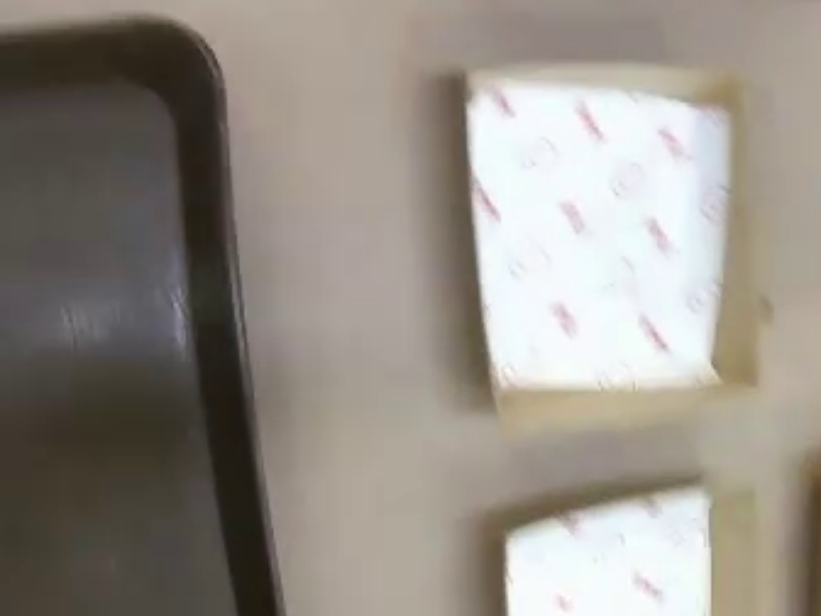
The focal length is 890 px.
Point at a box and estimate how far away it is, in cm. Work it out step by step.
Location: (602, 250)
Endpoints: (598, 67), (631, 425)
Size in the image = sqrt((631 - 598)^2 + (425 - 67)^2) = 360 px
True size ≈ 16.6 cm
Distance = focal length * true size / size in the image = 890 * 16.6 / 360 = 41.0 cm
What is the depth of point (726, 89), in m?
0.39
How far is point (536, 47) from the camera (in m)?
0.37
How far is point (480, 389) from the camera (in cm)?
38.4
